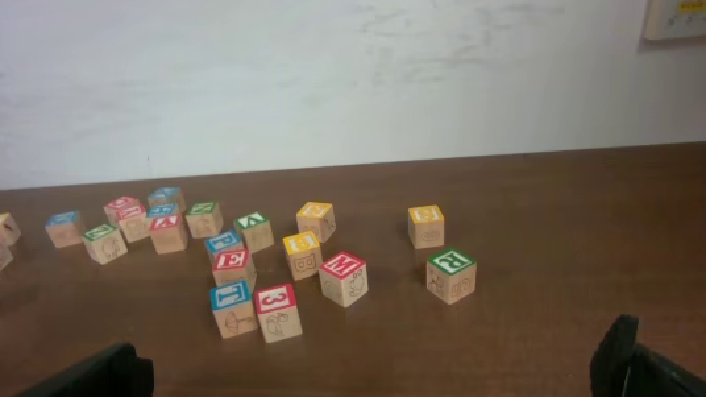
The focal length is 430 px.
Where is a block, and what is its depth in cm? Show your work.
Position in the image: (279, 321)
Endpoints: (271, 288), (284, 338)
Size in pixels = √((284 − 271)² + (338 − 288)²) = 52 px
Actual size ≈ 4.0 cm
Depth = focal length × actual size ÷ size in pixels = 430 × 4.0 ÷ 52 = 33.1 cm
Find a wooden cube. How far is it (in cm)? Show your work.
Position in the image: (344, 280)
Endpoints: (323, 293), (365, 263)
Size in pixels = √((365 − 323)² + (293 − 263)²) = 52 px
Actual size ≈ 4.6 cm
Depth = focal length × actual size ÷ size in pixels = 430 × 4.6 ÷ 52 = 38.0 cm
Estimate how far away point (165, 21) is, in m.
0.545
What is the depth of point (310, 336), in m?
0.337
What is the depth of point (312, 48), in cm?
55.1
